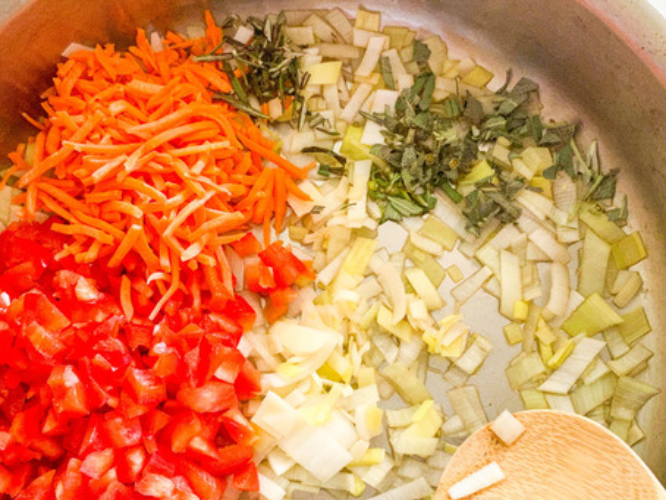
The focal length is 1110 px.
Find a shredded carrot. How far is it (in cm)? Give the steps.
Location: (151, 166)
Edges: (55, 81), (269, 245)
Size in pixels = sqrt((269 - 55)**2 + (245 - 81)**2) = 270 px
True size ~ 8.3 cm
Depth = focal length * true size / size in pixels = 1110 * 8.3 / 270 = 34.1 cm
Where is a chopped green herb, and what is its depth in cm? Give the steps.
Location: (261, 66)
Edges: (235, 16), (297, 123)
Size in pixels = sqrt((297 - 235)**2 + (123 - 16)**2) = 124 px
True size ~ 4.1 cm
Depth = focal length * true size / size in pixels = 1110 * 4.1 / 124 = 36.7 cm
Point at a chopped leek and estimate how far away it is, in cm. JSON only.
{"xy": [396, 497], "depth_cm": 35.3}
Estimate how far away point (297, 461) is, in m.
0.348
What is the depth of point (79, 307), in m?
0.335
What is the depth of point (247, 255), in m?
0.354
